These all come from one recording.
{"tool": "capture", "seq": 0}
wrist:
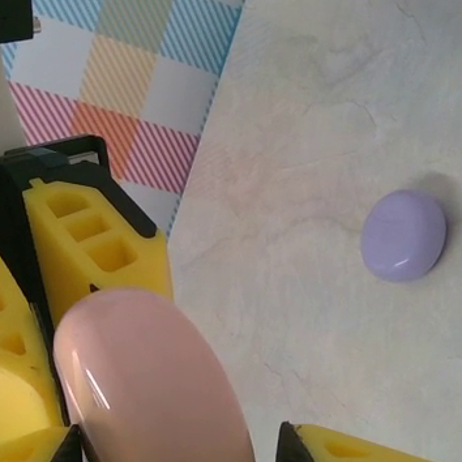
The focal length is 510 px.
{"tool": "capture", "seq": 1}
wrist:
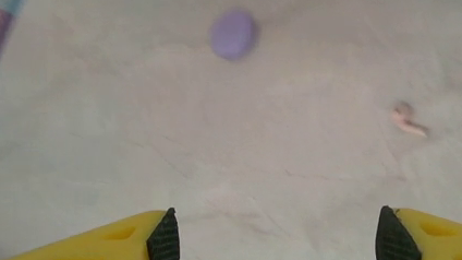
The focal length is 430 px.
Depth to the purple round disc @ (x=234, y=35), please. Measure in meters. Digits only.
0.423

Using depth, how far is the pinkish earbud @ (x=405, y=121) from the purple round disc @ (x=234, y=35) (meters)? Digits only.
0.182

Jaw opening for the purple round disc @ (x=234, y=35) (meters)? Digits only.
0.047

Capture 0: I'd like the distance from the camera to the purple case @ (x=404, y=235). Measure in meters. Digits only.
0.256

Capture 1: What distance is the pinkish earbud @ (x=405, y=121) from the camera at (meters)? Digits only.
0.340

